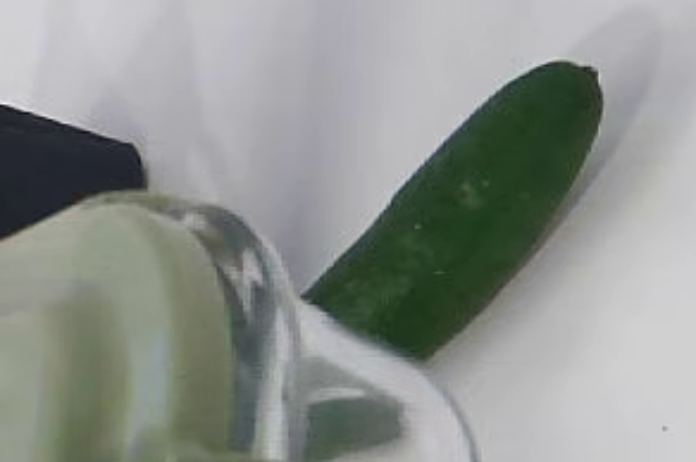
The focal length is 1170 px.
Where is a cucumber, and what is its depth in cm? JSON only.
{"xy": [458, 229], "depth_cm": 34.2}
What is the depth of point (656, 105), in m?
0.346
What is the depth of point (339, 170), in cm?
44.4
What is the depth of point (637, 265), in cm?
34.0
